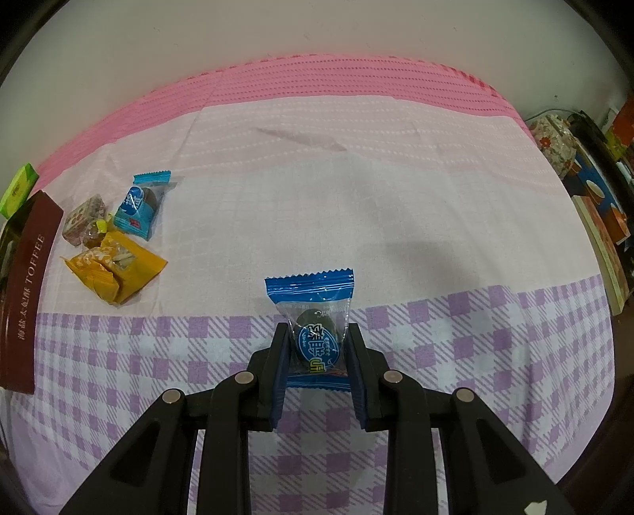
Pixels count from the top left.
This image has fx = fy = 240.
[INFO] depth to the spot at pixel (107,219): 0.141 metres
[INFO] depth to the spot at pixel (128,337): 0.124 metres
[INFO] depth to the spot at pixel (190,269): 0.143 metres
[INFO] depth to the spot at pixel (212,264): 0.144 metres
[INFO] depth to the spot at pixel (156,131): 0.219 metres
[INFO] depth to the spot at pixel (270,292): 0.116 metres
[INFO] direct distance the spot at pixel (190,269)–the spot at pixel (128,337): 0.066 metres
